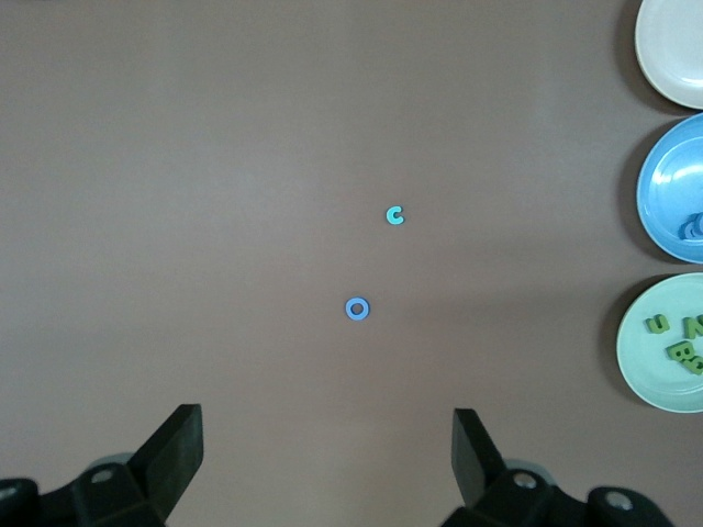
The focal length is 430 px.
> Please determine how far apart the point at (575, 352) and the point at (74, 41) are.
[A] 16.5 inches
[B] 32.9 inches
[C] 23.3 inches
B
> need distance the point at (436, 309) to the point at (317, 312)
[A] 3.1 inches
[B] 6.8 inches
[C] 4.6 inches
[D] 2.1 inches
B
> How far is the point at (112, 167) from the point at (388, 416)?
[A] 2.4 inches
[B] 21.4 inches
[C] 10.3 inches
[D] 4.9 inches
B
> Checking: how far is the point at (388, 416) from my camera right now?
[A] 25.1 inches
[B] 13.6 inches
A
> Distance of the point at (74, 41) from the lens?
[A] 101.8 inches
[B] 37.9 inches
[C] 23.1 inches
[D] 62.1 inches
C
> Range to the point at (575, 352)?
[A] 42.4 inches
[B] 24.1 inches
B
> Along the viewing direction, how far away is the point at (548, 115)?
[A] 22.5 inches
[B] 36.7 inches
A
